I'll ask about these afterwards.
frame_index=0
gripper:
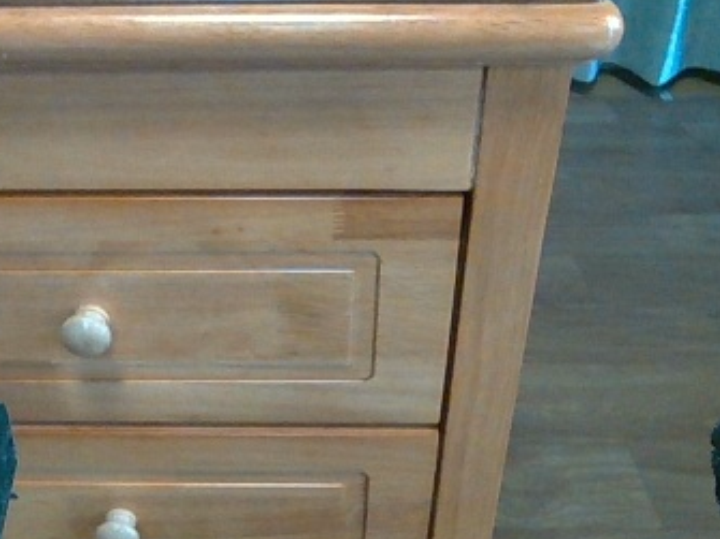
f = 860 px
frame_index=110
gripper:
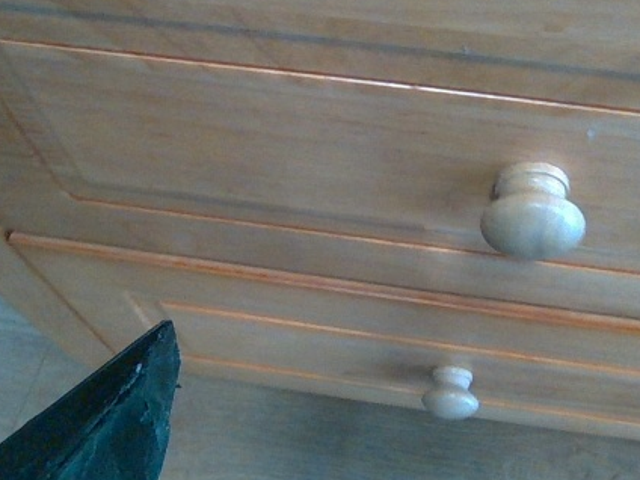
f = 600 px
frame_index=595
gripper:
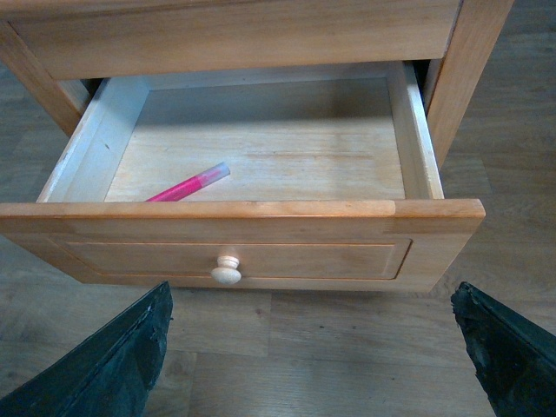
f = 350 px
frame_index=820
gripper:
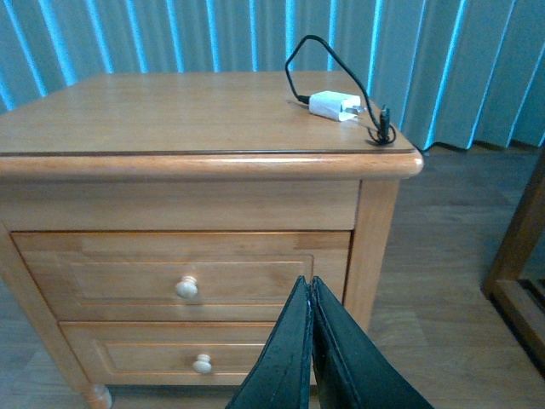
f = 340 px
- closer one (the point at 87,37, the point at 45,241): The point at 45,241.
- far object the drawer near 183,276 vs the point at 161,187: The drawer near 183,276.
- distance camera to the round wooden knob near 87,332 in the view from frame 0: 41.4 cm.
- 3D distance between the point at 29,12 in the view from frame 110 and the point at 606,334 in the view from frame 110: 21.2 cm.
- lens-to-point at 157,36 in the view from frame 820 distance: 121.3 cm.
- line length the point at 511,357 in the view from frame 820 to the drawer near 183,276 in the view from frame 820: 67.9 cm.
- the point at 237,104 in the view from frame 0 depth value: 36.7 cm.
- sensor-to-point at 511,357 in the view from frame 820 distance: 67.1 cm.
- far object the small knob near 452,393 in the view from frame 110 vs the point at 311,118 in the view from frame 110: The small knob near 452,393 in the view from frame 110.
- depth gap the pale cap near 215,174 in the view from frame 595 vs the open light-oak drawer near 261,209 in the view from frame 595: 16.3 cm.
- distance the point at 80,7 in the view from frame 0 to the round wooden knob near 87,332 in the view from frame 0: 16.0 cm.
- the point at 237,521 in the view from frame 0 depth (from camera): 52.1 cm.
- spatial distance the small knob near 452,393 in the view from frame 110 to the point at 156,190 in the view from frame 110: 16.0 cm.
